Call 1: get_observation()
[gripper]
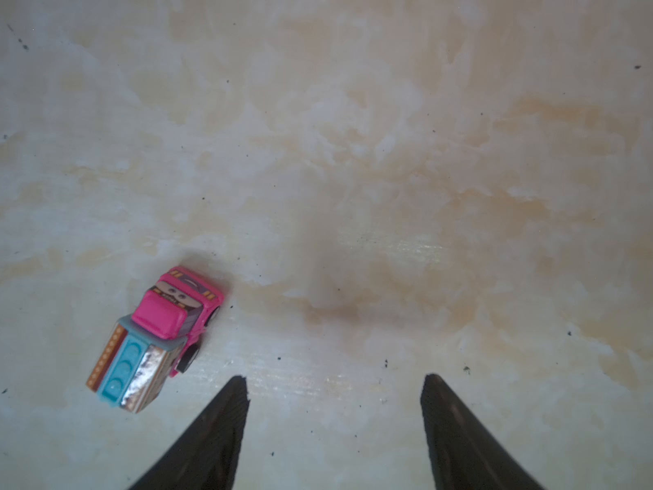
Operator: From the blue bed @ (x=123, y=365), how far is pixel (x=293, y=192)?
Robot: 102mm
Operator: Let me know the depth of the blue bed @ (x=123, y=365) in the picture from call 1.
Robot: 119mm
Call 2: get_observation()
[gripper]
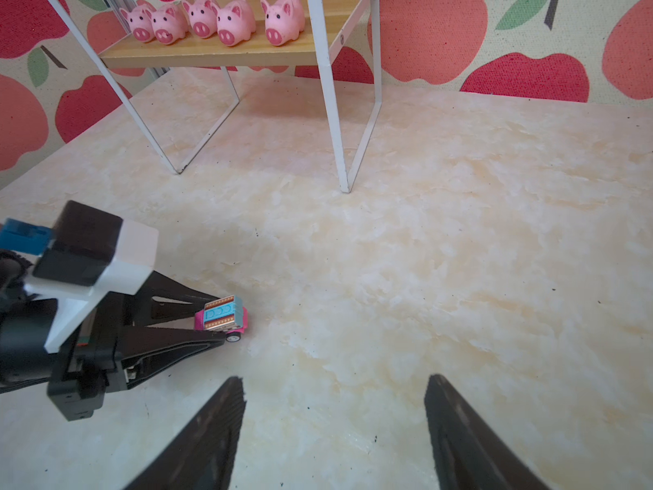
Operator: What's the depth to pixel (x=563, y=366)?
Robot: 219mm
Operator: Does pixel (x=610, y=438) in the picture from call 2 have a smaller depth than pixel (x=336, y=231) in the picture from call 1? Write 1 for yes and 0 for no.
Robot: 0
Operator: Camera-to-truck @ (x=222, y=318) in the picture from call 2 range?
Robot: 238mm
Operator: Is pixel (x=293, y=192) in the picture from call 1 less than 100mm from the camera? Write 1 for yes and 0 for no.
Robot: 0
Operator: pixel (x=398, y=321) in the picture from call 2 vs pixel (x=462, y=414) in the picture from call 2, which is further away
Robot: Pixel (x=398, y=321) in the picture from call 2
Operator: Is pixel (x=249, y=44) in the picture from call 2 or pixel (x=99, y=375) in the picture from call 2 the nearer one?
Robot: Pixel (x=99, y=375) in the picture from call 2
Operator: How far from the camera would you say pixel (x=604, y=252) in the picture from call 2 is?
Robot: 262mm
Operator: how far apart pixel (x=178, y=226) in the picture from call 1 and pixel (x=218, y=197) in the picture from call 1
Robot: 25mm
